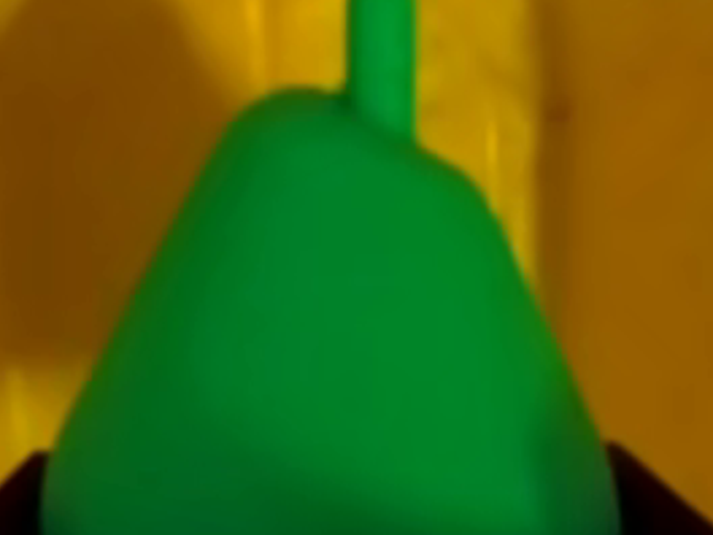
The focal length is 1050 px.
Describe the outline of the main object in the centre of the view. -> It is wide at the bottom and narrows to a rounded, slightly slanted top.
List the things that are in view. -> A big green object with a rod or stem on top, a yellow and orange-brown background, and dark shapes at the bottom corners that are probably gripper parts.
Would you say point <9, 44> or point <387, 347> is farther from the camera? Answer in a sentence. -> Between point <9, 44> and point <387, 347>, the greater distance from the camera belongs to point <9, 44>.
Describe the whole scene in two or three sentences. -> A large, smooth green object fills the middle of a blurry close-up view, with a green rod or stem rising from its top. Behind it is a yellow and brownish-orange background. Dark shapes, likely parts of the gripper, show at the two bottom corners.
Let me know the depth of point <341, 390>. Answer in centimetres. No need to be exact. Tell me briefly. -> The depth of point <341, 390> is 10cm.
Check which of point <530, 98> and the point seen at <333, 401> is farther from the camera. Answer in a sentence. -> Of the pair point <530, 98> and the point seen at <333, 401>, the one farther out is point <530, 98>.
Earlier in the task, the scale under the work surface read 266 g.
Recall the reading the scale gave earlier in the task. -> 266 g
